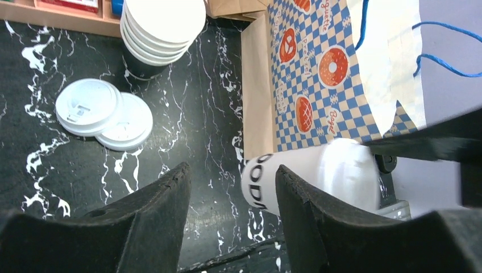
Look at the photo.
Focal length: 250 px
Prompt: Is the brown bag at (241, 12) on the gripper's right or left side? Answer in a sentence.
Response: It's right for the brown bag at (241, 12).

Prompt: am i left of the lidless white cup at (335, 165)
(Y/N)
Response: Y

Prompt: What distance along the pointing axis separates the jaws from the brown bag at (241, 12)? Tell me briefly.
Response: Around 410 mm forward.

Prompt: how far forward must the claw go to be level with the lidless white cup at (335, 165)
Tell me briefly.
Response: 28 mm in the pointing direction.

